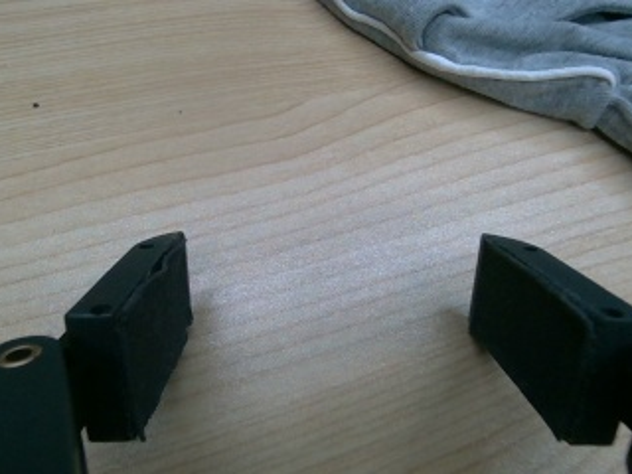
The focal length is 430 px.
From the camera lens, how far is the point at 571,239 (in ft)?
0.395

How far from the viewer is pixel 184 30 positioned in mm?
158

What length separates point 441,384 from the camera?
0.326 ft

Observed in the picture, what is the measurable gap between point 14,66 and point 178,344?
0.129 metres

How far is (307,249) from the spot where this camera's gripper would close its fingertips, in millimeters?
6

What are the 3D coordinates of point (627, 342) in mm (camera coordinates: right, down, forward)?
(44, 15, 64)

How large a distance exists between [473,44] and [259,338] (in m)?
0.120

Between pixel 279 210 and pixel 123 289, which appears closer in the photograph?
pixel 123 289

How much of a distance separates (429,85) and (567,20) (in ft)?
0.183

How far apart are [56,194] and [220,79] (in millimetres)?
65

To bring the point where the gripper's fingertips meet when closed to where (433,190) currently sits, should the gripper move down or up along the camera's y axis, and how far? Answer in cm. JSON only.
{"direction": "up", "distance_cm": 2.1}

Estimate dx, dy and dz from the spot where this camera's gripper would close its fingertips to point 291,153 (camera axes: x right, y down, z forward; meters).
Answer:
(-0.010, -0.033, 0.017)

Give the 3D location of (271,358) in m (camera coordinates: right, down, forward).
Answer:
(-0.011, 0.028, 0.100)

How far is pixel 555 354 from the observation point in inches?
2.78

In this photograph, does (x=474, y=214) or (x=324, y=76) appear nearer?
(x=474, y=214)

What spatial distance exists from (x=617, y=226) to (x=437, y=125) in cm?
5.7

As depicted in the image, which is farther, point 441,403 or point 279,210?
point 279,210

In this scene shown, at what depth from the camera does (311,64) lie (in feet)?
0.496

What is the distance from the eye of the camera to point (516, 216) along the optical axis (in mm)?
123

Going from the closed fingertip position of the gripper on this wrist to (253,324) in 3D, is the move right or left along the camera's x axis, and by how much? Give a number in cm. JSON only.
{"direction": "left", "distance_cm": 1.7}

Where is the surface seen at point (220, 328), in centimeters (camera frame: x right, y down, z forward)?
(-2.3, 2.2, 10.3)

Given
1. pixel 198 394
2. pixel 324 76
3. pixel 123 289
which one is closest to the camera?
pixel 123 289

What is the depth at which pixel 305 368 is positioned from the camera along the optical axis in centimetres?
9.9

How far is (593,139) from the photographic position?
0.139 meters

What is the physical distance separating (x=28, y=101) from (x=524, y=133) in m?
0.162

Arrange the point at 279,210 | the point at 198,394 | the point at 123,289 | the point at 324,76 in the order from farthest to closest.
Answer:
the point at 324,76 > the point at 279,210 > the point at 198,394 > the point at 123,289

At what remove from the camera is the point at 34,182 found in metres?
0.121
